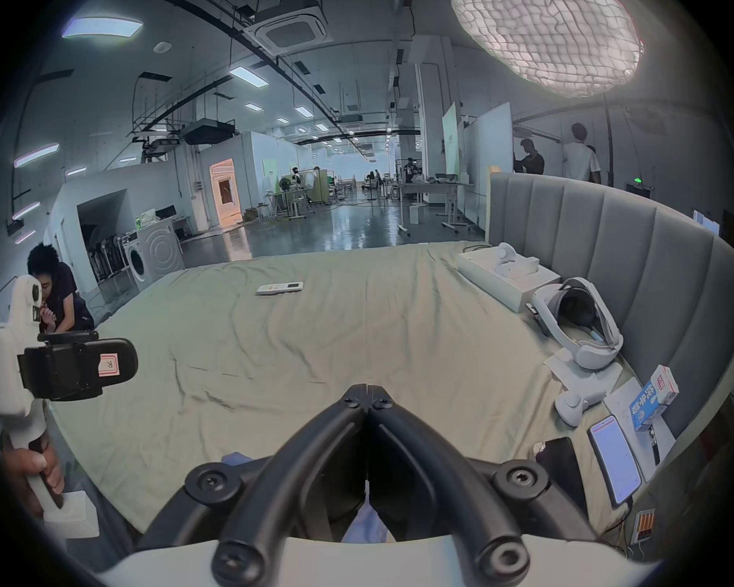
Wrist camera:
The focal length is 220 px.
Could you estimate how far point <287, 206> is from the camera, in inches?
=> Approx. 232.7 inches
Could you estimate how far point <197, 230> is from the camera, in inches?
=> Approx. 227.1 inches
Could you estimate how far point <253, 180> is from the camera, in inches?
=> Approx. 229.0 inches
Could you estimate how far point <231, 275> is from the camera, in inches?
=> Approx. 35.3 inches
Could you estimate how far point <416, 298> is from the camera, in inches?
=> Approx. 23.7 inches
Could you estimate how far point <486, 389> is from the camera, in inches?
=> Approx. 12.8 inches
